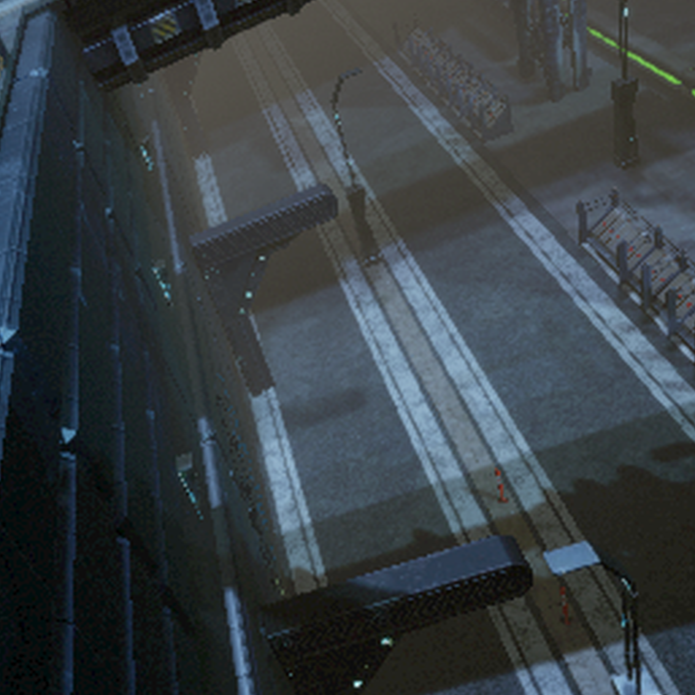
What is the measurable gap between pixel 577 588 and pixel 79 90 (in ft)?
40.8

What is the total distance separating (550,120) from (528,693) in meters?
21.6

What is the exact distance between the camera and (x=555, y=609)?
55.0 feet

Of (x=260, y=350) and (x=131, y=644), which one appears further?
(x=260, y=350)

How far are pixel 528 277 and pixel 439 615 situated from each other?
48.7 feet

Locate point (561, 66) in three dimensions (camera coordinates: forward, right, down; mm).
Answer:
(32492, 6475, -8868)

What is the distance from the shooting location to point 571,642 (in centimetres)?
1616

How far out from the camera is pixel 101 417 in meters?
7.05

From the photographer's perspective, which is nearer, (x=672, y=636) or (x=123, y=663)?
(x=123, y=663)

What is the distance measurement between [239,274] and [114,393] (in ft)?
46.7

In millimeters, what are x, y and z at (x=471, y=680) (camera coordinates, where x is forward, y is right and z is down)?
(15911, 2201, 6116)

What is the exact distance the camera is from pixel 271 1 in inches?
583

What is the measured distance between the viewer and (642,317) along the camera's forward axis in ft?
75.4

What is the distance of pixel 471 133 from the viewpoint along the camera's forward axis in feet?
109

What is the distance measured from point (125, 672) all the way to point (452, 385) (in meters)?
17.8

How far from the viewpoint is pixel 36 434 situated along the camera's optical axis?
207 inches

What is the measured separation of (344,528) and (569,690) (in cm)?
597

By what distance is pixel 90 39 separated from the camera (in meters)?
14.3

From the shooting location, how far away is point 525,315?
79.4 feet

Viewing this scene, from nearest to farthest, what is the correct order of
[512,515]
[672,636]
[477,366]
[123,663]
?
1. [123,663]
2. [672,636]
3. [512,515]
4. [477,366]

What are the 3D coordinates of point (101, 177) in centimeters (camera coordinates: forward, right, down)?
(1163, -334, -225)

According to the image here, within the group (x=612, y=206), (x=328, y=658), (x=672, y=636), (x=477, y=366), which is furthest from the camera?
(x=612, y=206)

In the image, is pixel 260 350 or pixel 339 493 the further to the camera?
pixel 260 350
